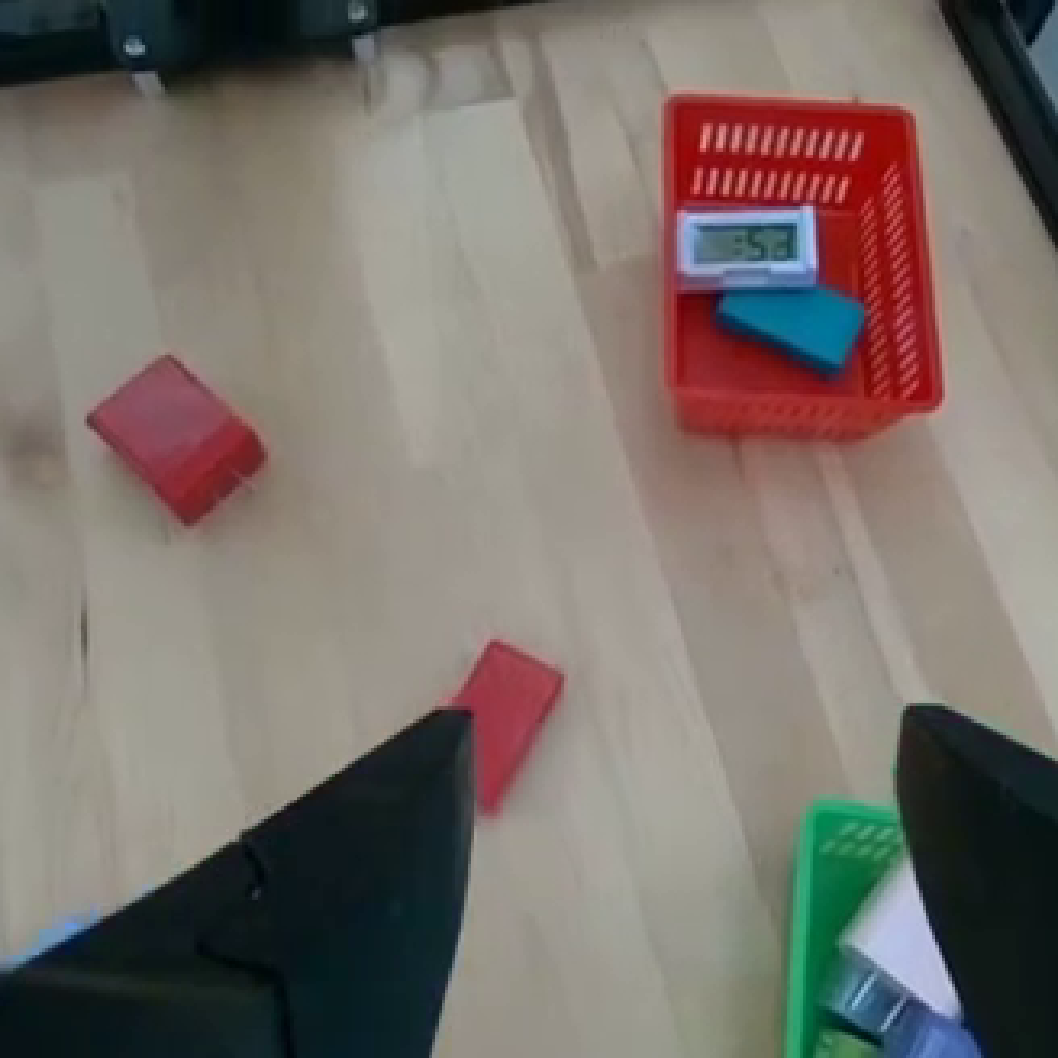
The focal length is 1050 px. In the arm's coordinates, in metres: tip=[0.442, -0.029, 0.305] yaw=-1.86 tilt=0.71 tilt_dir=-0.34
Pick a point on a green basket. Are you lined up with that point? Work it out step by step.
Green basket: at (895, 966)
Where the gripper would land if lowered straight down: (590, 904)
Gap right in the picture ≈ 0.101 m
Gap up in the picture ≈ -0.022 m
Picture right, in the arm's axes = (cos(yaw), sin(yaw)) = (cos(-1.86), sin(-1.86)) = (-0.285, -0.958)
Picture up, in the arm's axes = (-sin(yaw), cos(yaw)) = (0.958, -0.285)
Move = gap right * picture right + gap up * picture up = 0.101 * (-0.285, -0.958) + (-0.022) * (0.958, -0.285) = (-0.050, -0.090) m
Target = tip + move = (0.442, -0.029) + (-0.050, -0.090) = (0.392, -0.119) m
Distance to move = sqrt((-0.050)^2 + (-0.090)^2) = 0.103 m
Lined up (within 0.02 m)? 0.103 >= 0.02, so no
